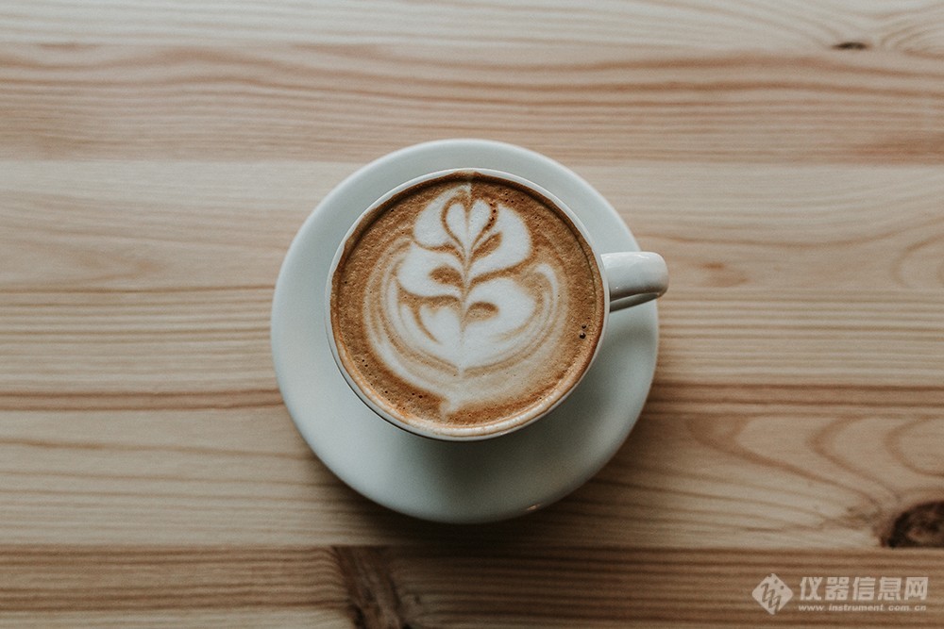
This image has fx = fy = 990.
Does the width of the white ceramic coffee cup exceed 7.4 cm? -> Yes.
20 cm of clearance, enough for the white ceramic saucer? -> Yes.
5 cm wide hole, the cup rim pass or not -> No.
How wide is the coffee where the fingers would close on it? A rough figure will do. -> Around 9 cm.
